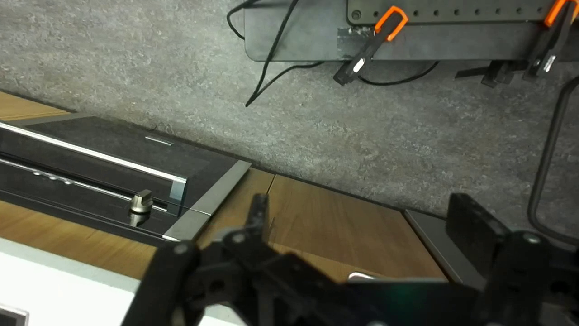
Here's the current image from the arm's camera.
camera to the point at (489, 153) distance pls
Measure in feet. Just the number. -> 4.0
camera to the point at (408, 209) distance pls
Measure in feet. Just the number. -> 4.2
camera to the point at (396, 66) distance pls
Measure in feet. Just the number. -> 3.8
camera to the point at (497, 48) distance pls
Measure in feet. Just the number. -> 1.5
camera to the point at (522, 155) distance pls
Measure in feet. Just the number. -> 3.9
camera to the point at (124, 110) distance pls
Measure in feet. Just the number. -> 4.1
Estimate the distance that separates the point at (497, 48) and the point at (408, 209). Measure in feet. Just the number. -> 3.0
